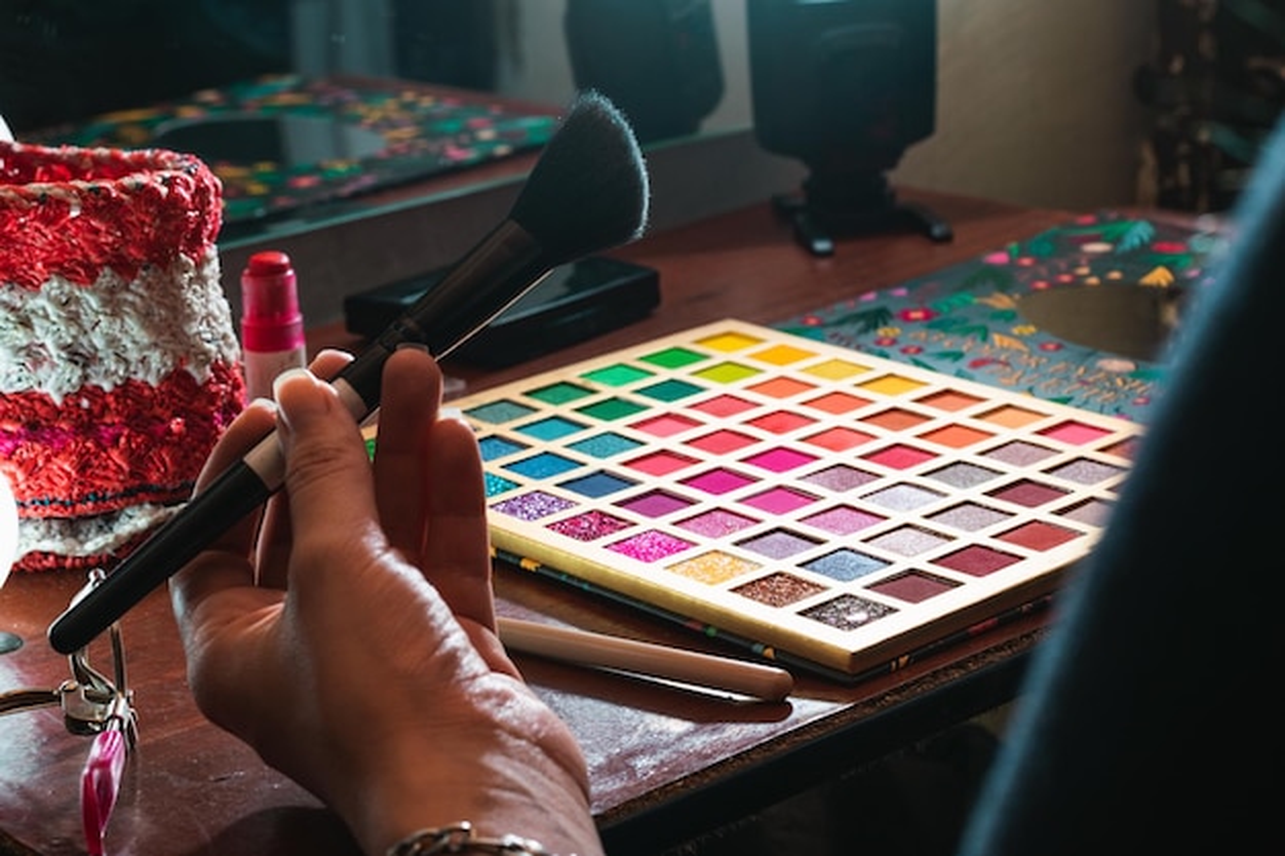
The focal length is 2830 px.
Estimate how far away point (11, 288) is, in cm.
74.5
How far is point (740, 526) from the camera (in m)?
0.769
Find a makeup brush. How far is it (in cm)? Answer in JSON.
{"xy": [444, 319], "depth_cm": 64.0}
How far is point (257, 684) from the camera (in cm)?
62.0
